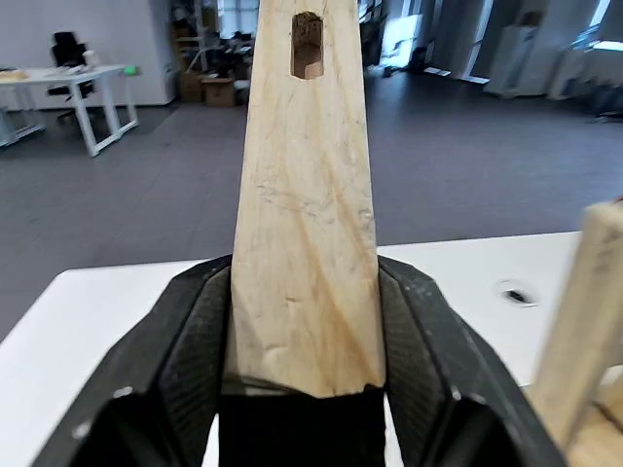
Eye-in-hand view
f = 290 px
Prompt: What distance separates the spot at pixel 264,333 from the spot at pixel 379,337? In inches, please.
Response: 1

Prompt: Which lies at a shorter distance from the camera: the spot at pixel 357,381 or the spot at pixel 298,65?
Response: spot at pixel 357,381

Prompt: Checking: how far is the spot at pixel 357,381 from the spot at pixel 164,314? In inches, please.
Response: 2

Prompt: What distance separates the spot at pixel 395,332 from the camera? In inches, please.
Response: 3

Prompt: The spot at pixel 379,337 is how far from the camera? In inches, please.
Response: 3

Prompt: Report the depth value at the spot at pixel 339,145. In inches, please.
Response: 4

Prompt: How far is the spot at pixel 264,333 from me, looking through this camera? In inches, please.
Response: 3

